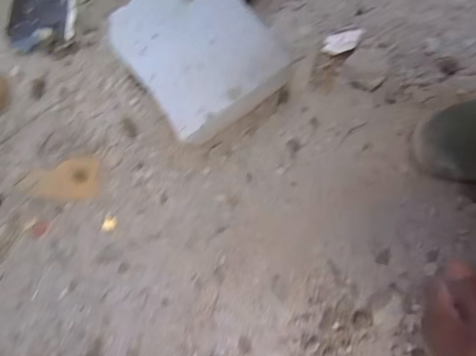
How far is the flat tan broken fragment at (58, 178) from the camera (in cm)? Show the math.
Edges: (15, 186), (100, 176)
Physical size ~ 11.6 cm
Size in pixels = sqrt((100 - 15)**2 + (186 - 176)**2) = 86 px
Focal length ~ 390 px
Distance from the camera = focal length * physical size / size in pixels = 390 * 11.6 / 86 = 52.6 cm
